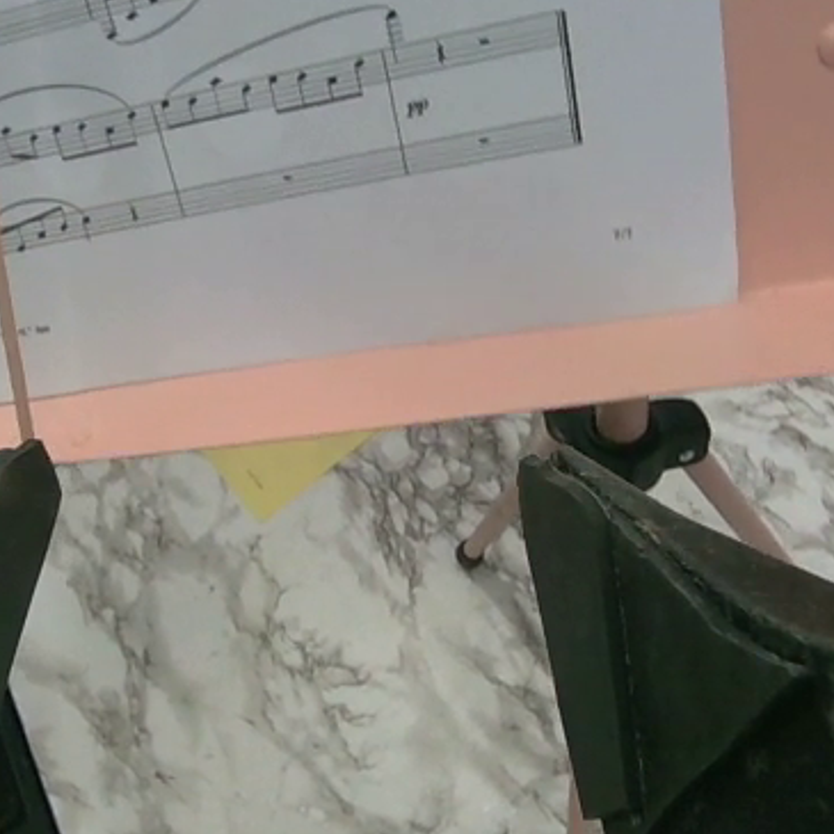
Prompt: To tow the printed sheet-music page at (350, 71) farther from the tripod at (640, 437), which way should the robot drag it, left or right?
1) left 2) right
Response: 1) left

Prompt: For an arm entering from the left edge of the camera's view, which of the tripod at (640, 437) or the printed sheet-music page at (350, 71) is first in line?
1) the tripod 2) the printed sheet-music page
Response: 2) the printed sheet-music page

Prompt: Counting pixel rows from the top of the image, which of the tripod at (640, 437) or the printed sheet-music page at (350, 71) has the higher row index?
1) the printed sheet-music page 2) the tripod
Response: 2) the tripod

